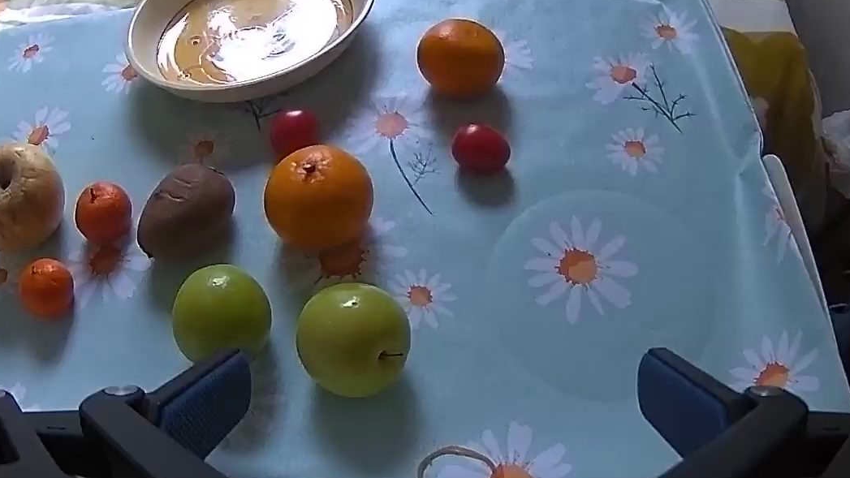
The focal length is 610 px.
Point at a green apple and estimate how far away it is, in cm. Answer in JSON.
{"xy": [353, 332], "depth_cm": 26.5}
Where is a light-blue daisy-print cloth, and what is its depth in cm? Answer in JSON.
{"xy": [633, 226], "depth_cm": 35.0}
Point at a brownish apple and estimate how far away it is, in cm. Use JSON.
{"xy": [15, 185], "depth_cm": 30.6}
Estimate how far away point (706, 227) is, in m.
0.348
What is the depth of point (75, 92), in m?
0.429
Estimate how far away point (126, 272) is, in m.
0.334
